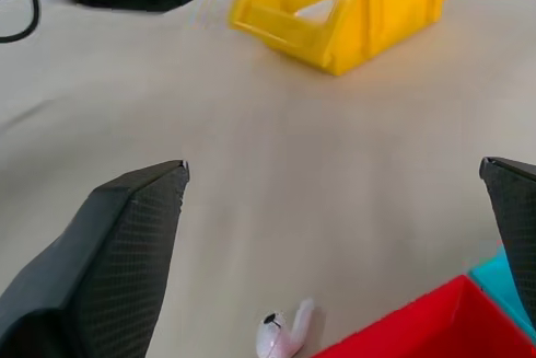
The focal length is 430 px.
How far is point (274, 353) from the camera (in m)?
0.180
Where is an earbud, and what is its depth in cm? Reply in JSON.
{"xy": [279, 344], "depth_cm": 18.1}
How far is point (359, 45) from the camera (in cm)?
36.6
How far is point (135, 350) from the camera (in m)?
0.071
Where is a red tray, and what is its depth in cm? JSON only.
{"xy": [446, 355], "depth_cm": 17.4}
